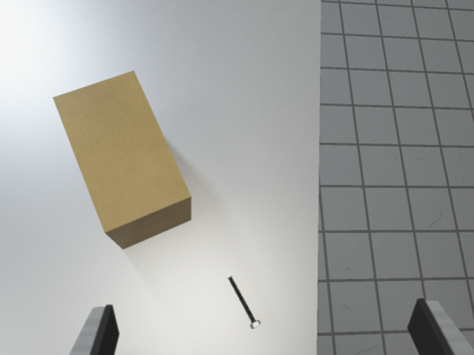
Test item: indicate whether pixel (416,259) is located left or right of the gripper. right
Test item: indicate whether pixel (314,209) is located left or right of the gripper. right
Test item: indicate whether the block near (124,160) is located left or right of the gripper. left
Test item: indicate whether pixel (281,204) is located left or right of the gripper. right
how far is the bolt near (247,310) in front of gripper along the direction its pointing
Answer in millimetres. 54 mm
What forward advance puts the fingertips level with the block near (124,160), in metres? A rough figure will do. 0.07 m
